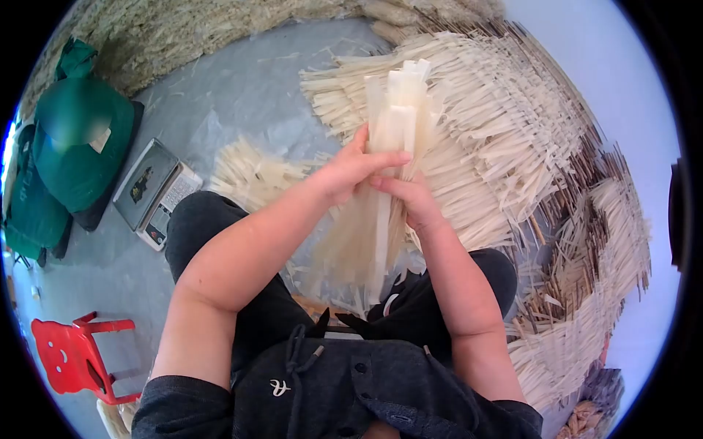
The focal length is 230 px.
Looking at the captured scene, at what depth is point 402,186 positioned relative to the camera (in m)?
0.289

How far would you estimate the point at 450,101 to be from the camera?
2.363 feet

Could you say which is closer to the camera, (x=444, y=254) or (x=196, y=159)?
(x=444, y=254)

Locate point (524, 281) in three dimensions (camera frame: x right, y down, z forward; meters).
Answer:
(0.967, 0.355, 0.873)

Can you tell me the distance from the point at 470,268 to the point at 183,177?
35.28 inches

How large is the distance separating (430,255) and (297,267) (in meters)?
0.492

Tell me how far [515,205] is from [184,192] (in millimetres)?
1224

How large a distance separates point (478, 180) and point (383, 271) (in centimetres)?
61.8

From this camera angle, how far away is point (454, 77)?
716 millimetres

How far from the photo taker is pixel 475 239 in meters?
0.732

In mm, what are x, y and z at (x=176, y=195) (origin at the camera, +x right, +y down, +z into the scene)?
(-611, -74, 650)

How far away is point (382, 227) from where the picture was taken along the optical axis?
31.9cm

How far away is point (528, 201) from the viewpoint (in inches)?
24.84

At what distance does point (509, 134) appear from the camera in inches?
26.15

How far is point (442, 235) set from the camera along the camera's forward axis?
302 mm

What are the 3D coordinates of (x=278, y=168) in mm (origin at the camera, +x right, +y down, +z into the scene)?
(-223, -158, 724)

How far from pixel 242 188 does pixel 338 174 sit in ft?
1.743

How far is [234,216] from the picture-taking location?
30.6 centimetres

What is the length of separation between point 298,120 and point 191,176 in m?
0.482

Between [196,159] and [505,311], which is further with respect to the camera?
[196,159]
